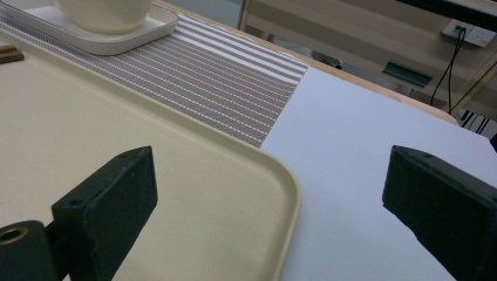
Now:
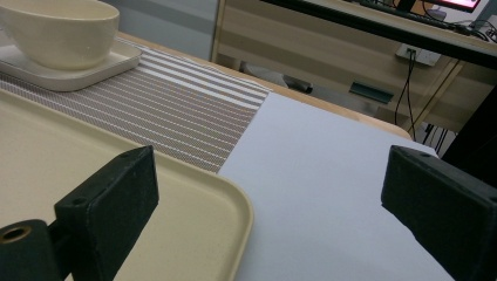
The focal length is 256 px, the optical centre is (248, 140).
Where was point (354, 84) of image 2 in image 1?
[389, 64]
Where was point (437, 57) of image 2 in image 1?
[491, 37]
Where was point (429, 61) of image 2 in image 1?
[480, 41]
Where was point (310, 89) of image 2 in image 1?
[339, 67]
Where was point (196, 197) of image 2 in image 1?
[239, 171]
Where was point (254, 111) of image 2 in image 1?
[294, 86]
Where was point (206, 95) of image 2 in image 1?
[244, 66]
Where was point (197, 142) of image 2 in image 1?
[237, 114]
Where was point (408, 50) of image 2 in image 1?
[457, 28]
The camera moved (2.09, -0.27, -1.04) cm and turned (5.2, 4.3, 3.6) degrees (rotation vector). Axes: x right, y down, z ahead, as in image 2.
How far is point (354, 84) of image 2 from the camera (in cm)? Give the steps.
Same point in image 1: (389, 64)
Lens distortion: small
Without the rotation = (389, 64) rotated by (-5.2, -4.3, -3.6) degrees = (358, 83)
Disparity in x = 358 - 354 = 4 px, too small to triangulate
Depth ≈ 132.8 cm
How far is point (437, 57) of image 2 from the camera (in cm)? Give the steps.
Same point in image 1: (491, 37)
Lens distortion: small
Without the rotation = (491, 37) rotated by (-5.2, -4.3, -3.6) degrees = (445, 56)
Disparity in x = 445 - 437 = 8 px, too small to triangulate
Depth ≈ 113.5 cm
